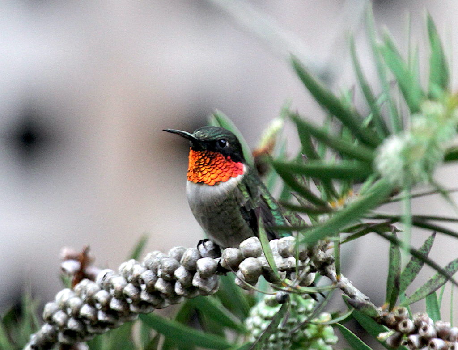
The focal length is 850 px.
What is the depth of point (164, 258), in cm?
35.1
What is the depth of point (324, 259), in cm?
31.5
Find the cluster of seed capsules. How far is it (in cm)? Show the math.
Location: (159, 287)
Opposite edges: (31, 337), (306, 253)
Size in pixels = √((306 − 31)² + (337 − 253)²) = 288 px
Actual size ≈ 11.9 cm
Distance = focal length × actual size / size in pixels = 850 × 11.9 / 288 = 35.1 cm
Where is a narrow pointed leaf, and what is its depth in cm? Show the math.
Location: (381, 71)
Opposite edges: (368, 3), (397, 132)
Size in pixels = √((397 − 368)² + (132 − 3)²) = 132 px
Actual size ≈ 4.4 cm
Distance = focal length × actual size / size in pixels = 850 × 4.4 / 132 = 28.3 cm
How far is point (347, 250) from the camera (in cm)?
39.4
